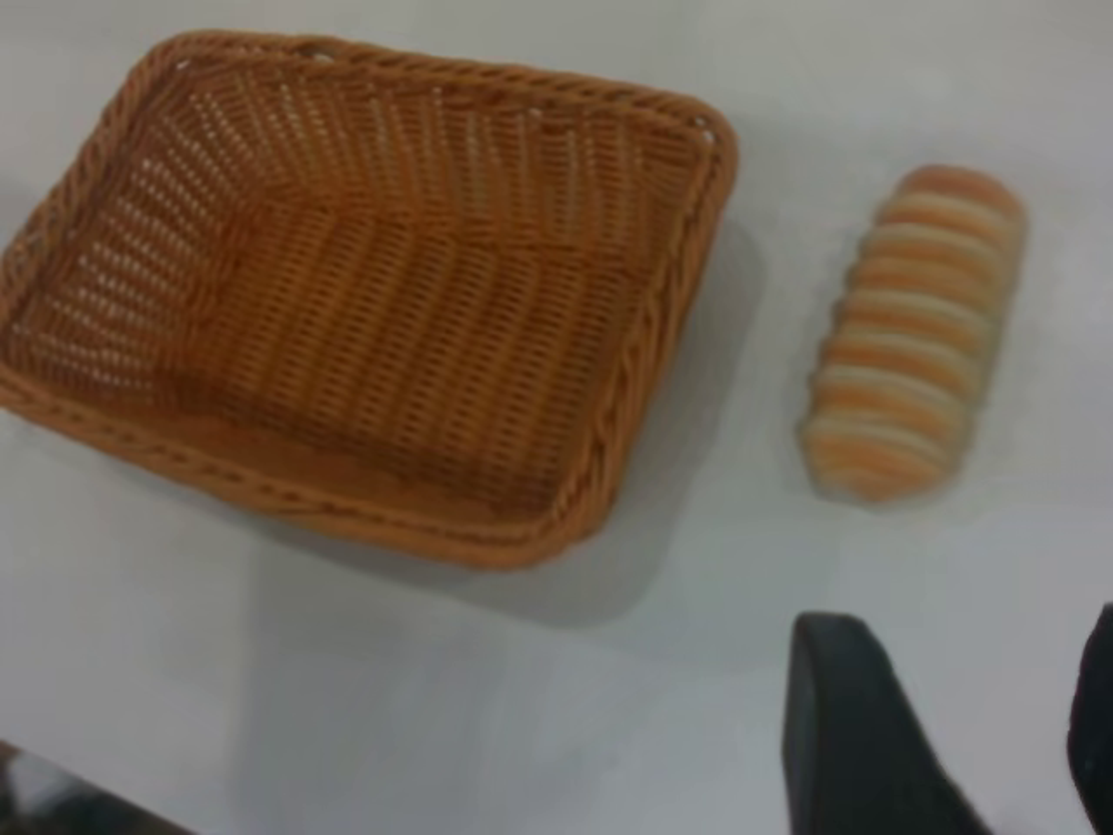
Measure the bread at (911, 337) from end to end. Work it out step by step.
Real size: about 14.5 cm
Endpoints: (864, 500), (961, 169)
Size in the image = sqrt((961 - 864)^2 + (500 - 169)^2) = 345 px
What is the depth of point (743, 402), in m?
0.459
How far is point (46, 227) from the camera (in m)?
0.472
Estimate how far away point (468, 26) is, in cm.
59.0
